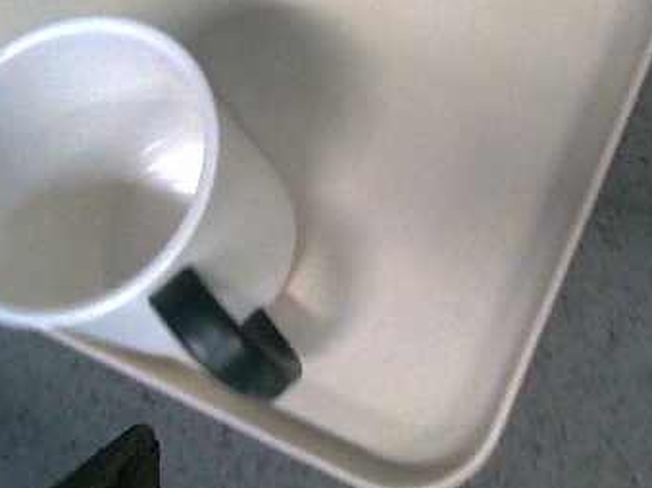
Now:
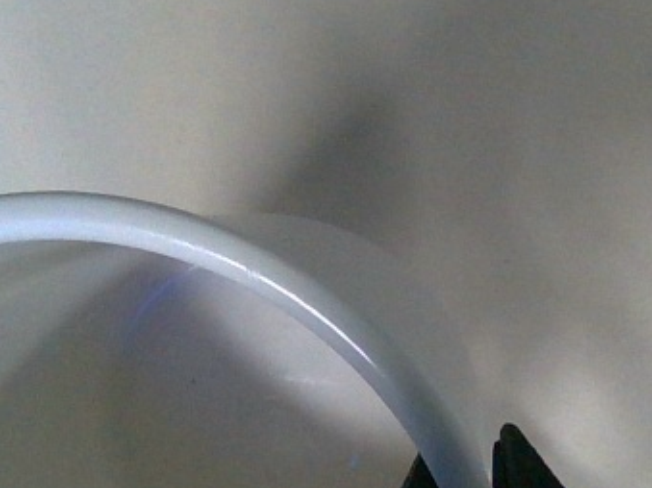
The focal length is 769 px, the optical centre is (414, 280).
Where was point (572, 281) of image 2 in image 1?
[392, 133]
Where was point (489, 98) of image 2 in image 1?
[312, 48]
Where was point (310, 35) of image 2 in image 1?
[194, 50]
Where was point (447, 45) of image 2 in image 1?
[278, 27]
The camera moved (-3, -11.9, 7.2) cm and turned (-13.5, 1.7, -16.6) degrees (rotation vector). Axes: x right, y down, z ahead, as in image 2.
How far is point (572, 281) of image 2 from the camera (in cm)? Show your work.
In image 1: (392, 133)
Lens distortion: small
Without the rotation = (392, 133) rotated by (13.5, -1.7, 16.6) degrees = (441, -69)
Disparity in y = -69 − 281 = -350 px
Pixels from centre = -69 − 280 = -349 px
Depth = (focal length × move down − pixels from centre × move ahead) ÷ disparity = (769 × (-11.9) − (-349) × 7.2) ÷ (-350) = (-9151.1 − (-2512.8)) ÷ (-350) = -6638.3 ÷ (-350) = 19.0 cm
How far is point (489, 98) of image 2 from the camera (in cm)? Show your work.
In image 1: (312, 48)
Lens distortion: small
Without the rotation = (312, 48) rotated by (13.5, -1.7, 16.6) degrees = (383, -194)
Disparity in y = -194 − 98 = -292 px
Pixels from centre = -194 − 280 = -474 px
Depth = (focal length × move down − pixels from centre × move ahead) ÷ disparity = (769 × (-11.9) − (-474) × 7.2) ÷ (-292) = (-9151.1 − (-3412.8)) ÷ (-292) = -5738.3 ÷ (-292) = 19.7 cm
